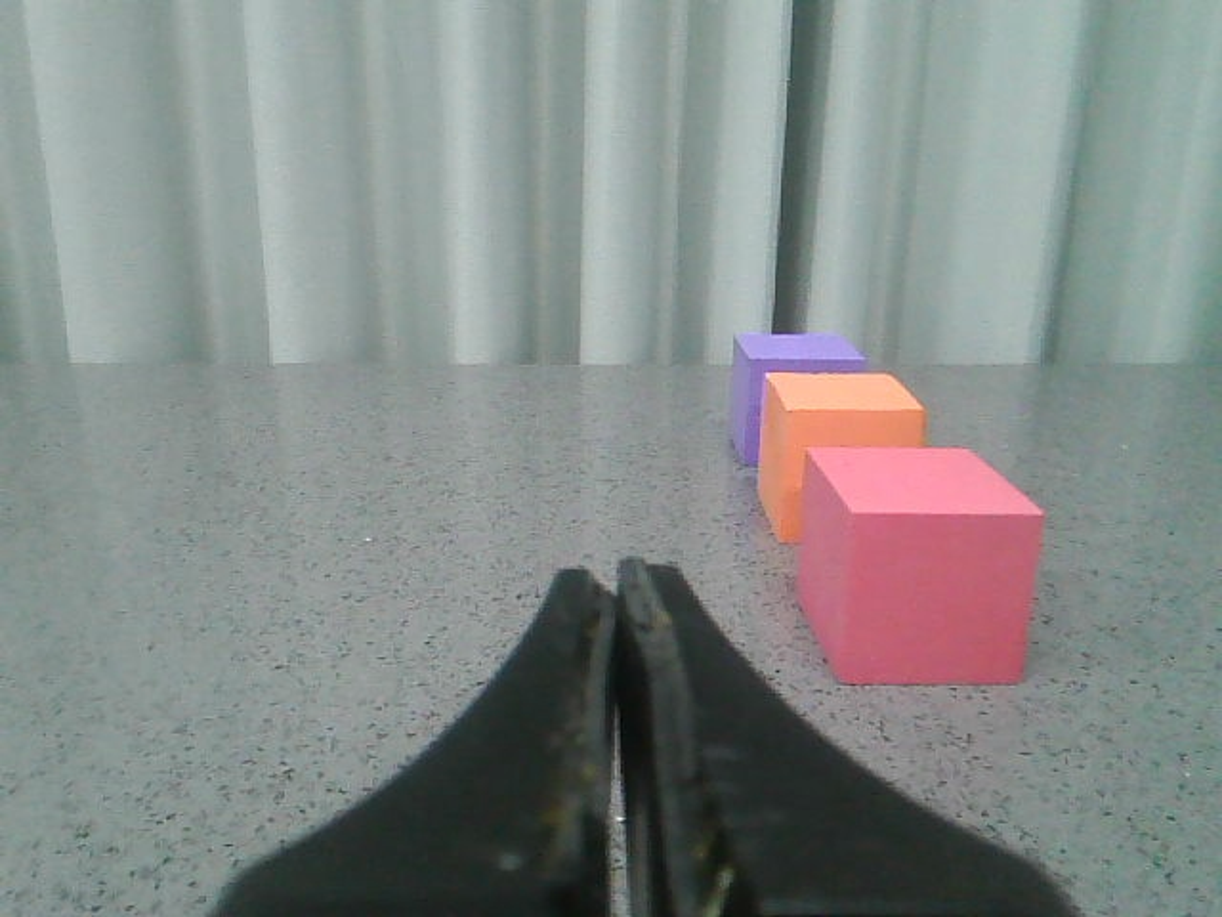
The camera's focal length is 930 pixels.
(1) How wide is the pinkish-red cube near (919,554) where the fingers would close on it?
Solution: 8.0 cm.
